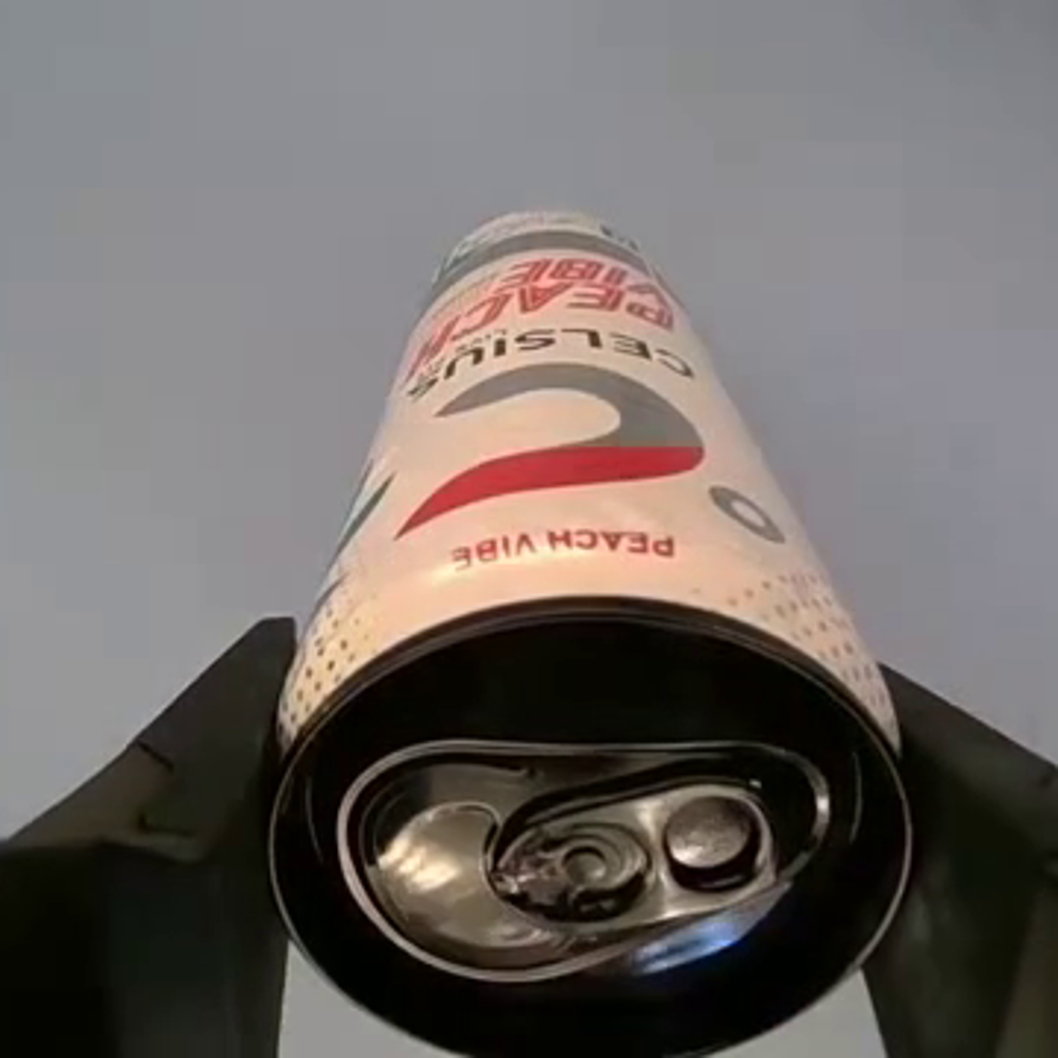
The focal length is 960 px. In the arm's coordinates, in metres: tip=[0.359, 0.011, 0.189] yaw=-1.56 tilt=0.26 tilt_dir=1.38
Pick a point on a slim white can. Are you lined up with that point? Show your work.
Slim white can: pixel (583, 592)
Going straight down, the gripper lands at: (581, 696)
Error right in the picture ≈ 0.005 m
Error up in the picture ≈ 0.026 m
Picture right, in the arm's axes = (cos(yaw), sin(yaw)) = (cos(-1.56), sin(-1.56)) = (0.011, -1.000)
Picture up, in the arm's axes = (-sin(yaw), cos(yaw)) = (1.000, 0.011)
Move = error right × picture right + error up × picture up = 0.005 × (0.011, -1.000) + 0.026 × (1.000, 0.011) = (0.026, -0.005) m
Goal = tip + move = (0.359, 0.011) + (0.026, -0.005) = (0.385, 0.006) m
Length of the move = √(0.026² + (-0.005)²) = 0.026 m
Lined up (within 0.02 m)? 0.026 ≥ 0.02, so no
